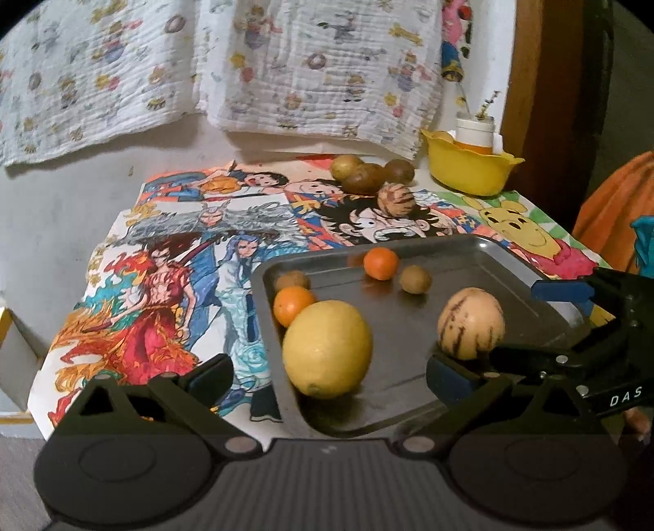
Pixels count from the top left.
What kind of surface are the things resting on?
They are on a surface covered with colourful cartoon-character prints.
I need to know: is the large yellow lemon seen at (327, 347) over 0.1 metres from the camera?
Yep
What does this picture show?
A black gripper reaches toward a dark metal tray holding several round fruits, on a surface covered with colourful cartoon prints, with more fruits and a yellow bowl behind it.
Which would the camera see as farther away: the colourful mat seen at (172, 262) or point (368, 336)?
The colourful mat seen at (172, 262)
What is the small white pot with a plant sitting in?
The small white pot is in the yellow bowl.
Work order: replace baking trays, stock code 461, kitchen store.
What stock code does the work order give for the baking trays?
Stock code 461
